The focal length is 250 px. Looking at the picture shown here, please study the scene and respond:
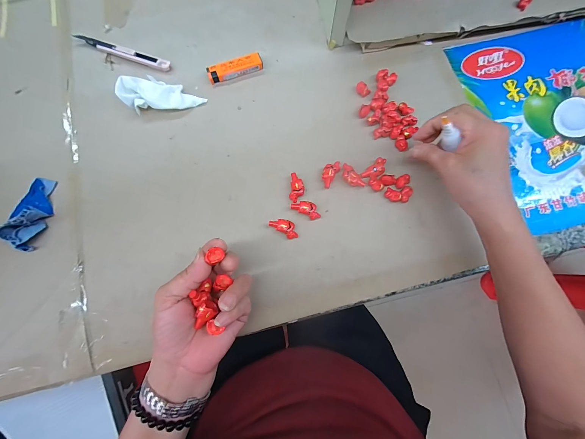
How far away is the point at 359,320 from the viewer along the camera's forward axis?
1.494 feet

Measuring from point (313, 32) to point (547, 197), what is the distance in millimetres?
410

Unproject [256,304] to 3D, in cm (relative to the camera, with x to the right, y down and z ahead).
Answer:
(-4.3, 10.2, 29.9)

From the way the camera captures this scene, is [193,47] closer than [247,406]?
No

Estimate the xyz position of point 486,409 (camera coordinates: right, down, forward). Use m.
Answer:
(0.378, 0.369, 0.485)

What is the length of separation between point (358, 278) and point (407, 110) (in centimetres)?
23.8

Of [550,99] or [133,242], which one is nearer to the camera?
[133,242]

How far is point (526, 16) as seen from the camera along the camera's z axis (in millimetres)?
368

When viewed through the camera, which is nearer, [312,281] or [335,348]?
[312,281]

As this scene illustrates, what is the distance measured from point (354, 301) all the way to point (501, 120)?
1.090 feet

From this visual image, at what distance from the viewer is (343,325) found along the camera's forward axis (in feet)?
1.49

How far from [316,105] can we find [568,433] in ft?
1.45

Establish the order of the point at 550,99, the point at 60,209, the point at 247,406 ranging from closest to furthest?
the point at 247,406 → the point at 60,209 → the point at 550,99

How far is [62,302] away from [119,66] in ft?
1.10

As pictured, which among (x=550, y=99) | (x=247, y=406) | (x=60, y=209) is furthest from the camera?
(x=550, y=99)

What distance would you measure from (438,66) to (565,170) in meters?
0.22

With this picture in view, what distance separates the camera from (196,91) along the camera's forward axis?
36.2 centimetres

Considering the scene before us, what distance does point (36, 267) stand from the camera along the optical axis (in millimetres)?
306

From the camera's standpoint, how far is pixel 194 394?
0.23 m

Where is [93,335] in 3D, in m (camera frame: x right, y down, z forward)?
(-0.232, 0.135, 0.290)

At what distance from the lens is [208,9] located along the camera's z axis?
15.78 inches

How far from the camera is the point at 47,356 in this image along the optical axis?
11.31 inches

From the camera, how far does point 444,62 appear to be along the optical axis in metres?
0.37
